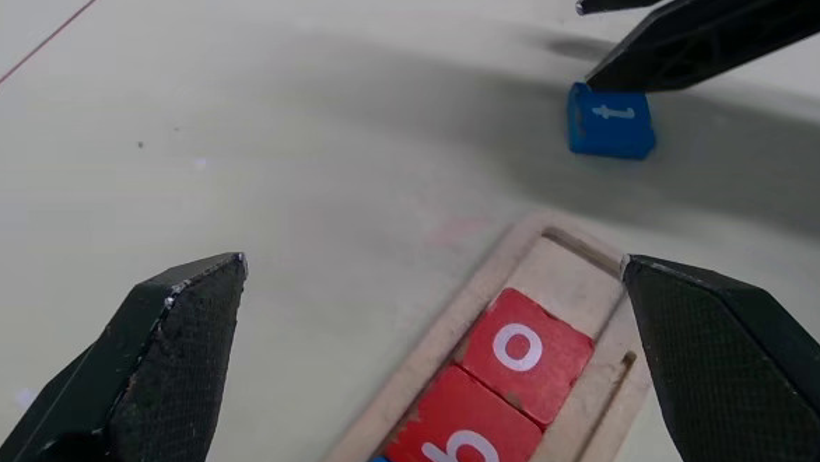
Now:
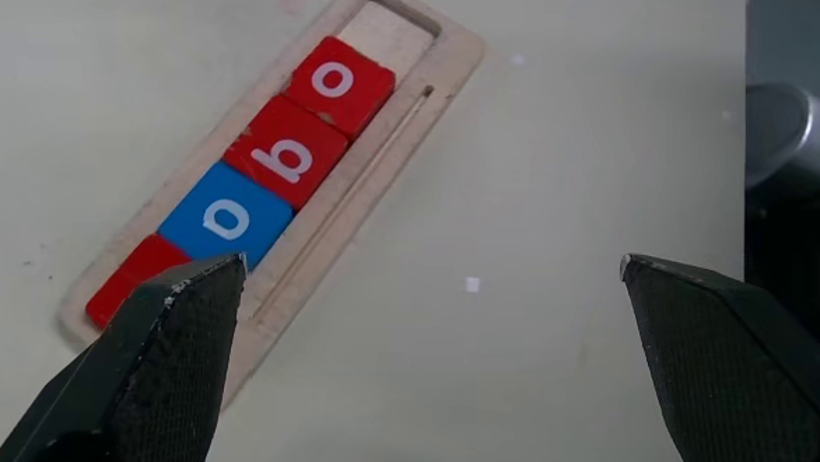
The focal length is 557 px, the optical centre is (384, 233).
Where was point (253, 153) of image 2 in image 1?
[424, 448]
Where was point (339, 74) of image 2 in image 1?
[524, 340]
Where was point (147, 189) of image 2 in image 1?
out of view
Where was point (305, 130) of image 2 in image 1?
[489, 417]
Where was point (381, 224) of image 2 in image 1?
out of view
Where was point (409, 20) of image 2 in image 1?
[594, 264]
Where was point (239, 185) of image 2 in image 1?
out of view
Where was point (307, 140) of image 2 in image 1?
[491, 432]
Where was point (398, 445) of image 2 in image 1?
out of view
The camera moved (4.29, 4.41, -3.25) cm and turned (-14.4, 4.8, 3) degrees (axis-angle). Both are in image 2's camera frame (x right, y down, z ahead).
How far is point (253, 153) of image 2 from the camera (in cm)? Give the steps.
Same point in image 1: (424, 448)
Lens distortion: small
Without the rotation = (424, 448) rotated by (14.4, -4.8, -3) degrees = (383, 297)
Disparity in y = 297 − 153 = 144 px
Pixels from centre = 297 − 233 = 64 px
Depth = (focal length × move down − pixels from centre × move ahead) ÷ disparity = (557 × 4.41 − 64 × (-3.25)) ÷ 144 = (2456.37 − (-208)) ÷ 144 = 2664.37 ÷ 144 = 18.5 cm
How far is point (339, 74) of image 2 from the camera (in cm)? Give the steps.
Same point in image 1: (524, 340)
Lens distortion: small
Without the rotation = (524, 340) rotated by (14.4, -4.8, -3) degrees = (475, 192)
Disparity in x = 475 − 339 = 136 px
Pixels from centre = 475 − 384 = 91 px
Depth = (focal length × move right − pixels from centre × move ahead) ÷ disparity = (557 × 4.29 − 91 × (-3.25)) ÷ 136 = (2389.53 − (-295.75)) ÷ 136 = 2685.28 ÷ 136 = 19.7 cm
